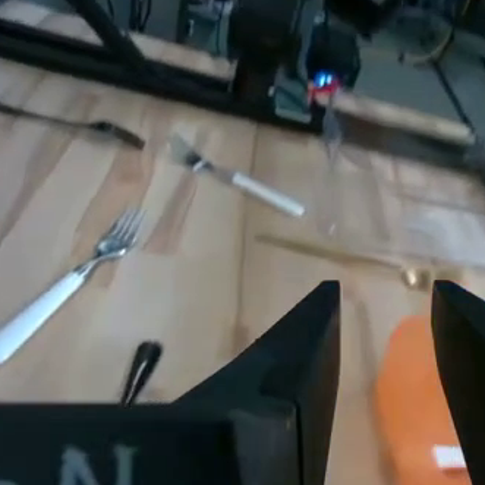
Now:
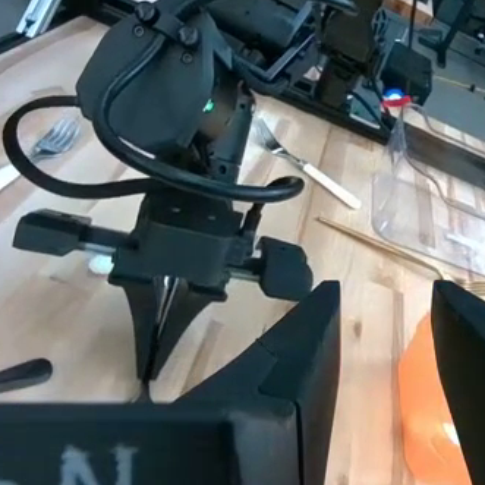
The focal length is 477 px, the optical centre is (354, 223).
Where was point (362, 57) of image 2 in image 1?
[280, 45]
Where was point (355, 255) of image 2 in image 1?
[305, 270]
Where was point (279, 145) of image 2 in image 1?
[200, 159]
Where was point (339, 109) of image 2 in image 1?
[262, 105]
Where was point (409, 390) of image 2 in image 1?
[391, 418]
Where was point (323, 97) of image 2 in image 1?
[242, 95]
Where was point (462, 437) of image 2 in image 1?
on the gripper
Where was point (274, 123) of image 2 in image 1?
[192, 134]
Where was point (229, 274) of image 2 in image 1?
moved
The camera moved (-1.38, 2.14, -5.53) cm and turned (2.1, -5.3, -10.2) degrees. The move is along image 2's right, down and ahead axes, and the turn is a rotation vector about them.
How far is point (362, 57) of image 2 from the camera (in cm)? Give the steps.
In image 1: (280, 45)
Lens distortion: small
Corrected for the turn = (280, 45) rotated by (-2.1, 5.3, 10.2) degrees = (355, 60)
Disparity in x = 355 − 362 = -7 px, too small to triangulate
Estimated depth ≈ 64.5 cm
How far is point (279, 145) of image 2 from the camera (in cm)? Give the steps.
In image 1: (200, 159)
Lens distortion: small
Corrected for the turn = (200, 159) rotated by (-2.1, 5.3, 10.2) degrees = (260, 156)
Disparity in x = 260 − 279 = -19 px
Pixels from centre = 260 − 354 = -94 px
Depth = (focal length × move right − pixels from centre × move ahead) ÷ disparity = (477 × (-1.38) − (-94) × (-5.53)) ÷ (-19) = (-658.26 − 519.82) ÷ (-19) = -1178.08 ÷ (-19) = 62.0 cm
